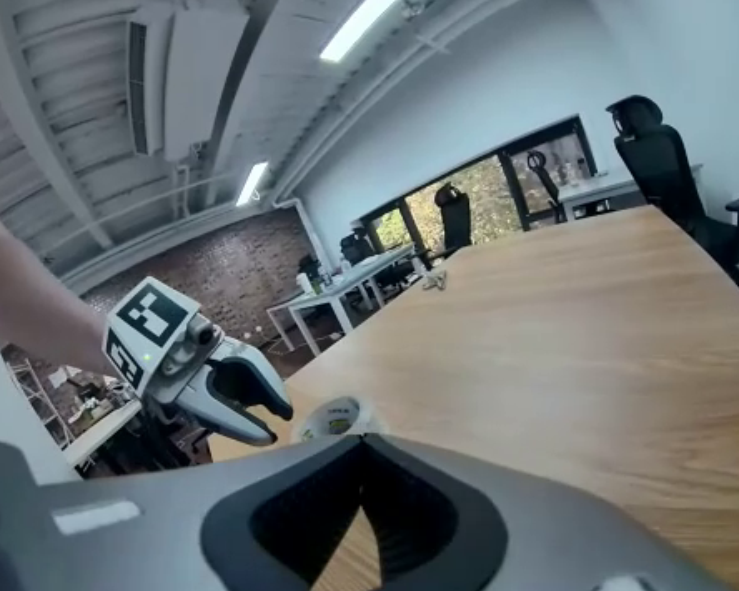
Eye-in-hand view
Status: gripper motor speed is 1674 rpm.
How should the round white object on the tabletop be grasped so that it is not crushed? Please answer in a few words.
Gently, by its sides

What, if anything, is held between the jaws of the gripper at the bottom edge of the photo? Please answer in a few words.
Nothing is held

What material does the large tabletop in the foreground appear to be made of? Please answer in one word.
Wood

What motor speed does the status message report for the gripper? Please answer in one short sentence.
The reported gripper motor speed is 1674 rpm.

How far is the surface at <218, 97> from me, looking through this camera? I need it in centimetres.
152

